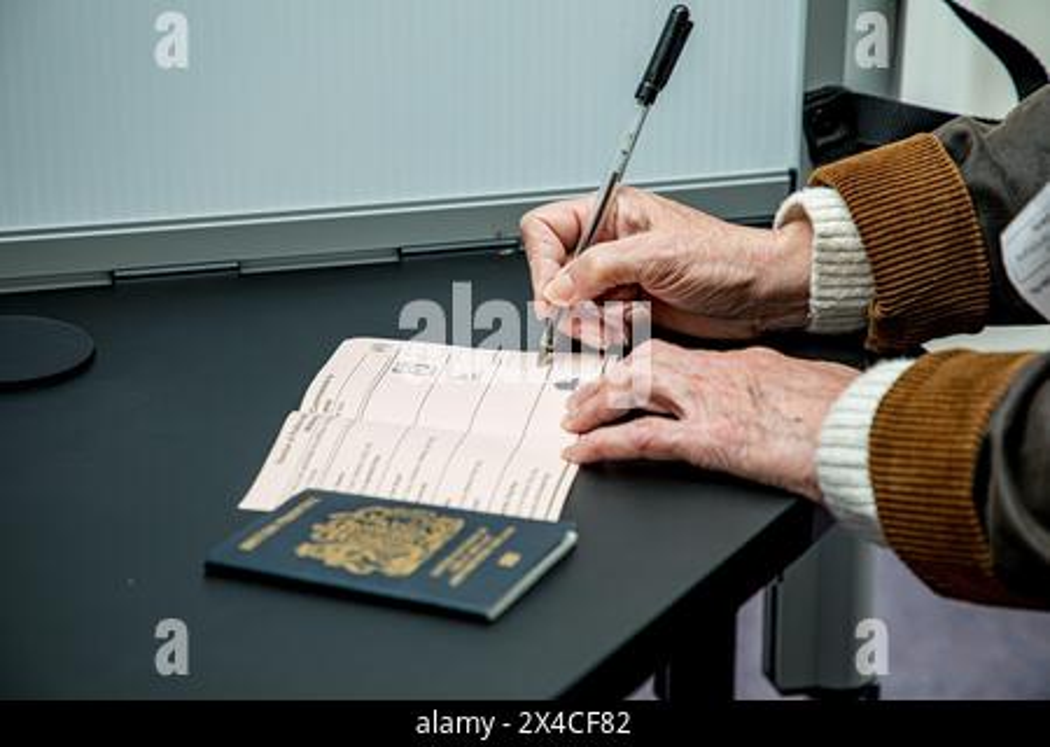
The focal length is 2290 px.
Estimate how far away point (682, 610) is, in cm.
82.3
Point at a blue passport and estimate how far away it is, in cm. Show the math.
Location: (397, 552)
Endpoints: (211, 552), (561, 556)
Size in pixels = √((561 - 211)² + (556 - 552)²) = 350 px
Actual size ≈ 12.7 cm
Depth = focal length · actual size / size in pixels = 2290 · 12.7 / 350 = 83.1 cm
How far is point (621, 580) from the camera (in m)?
0.830
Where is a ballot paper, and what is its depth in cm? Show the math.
Location: (432, 428)
Endpoints: (274, 447), (600, 372)
Size in pixels = √((600 - 274)² + (447 - 372)²) = 335 px
Actual size ≈ 13.8 cm
Depth = focal length · actual size / size in pixels = 2290 · 13.8 / 335 = 94.3 cm
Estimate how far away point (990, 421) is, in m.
0.853
